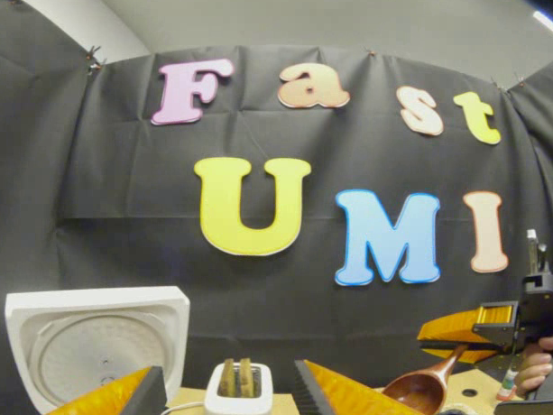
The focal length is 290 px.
Estimate, in the real 3D scene, the distance from the toaster at (238, 407) to point (169, 206).
My estimate is 67.3 centimetres.
What's the depth of the toaster at (238, 407) in this frame?
It's about 40.9 centimetres away.
Find which of point (133, 293) and point (27, 218) lies farther from the camera.
Point (27, 218) lies farther out.
Tell me the distance from the viewpoint to point (218, 307).
I'd estimate 79.0 centimetres.
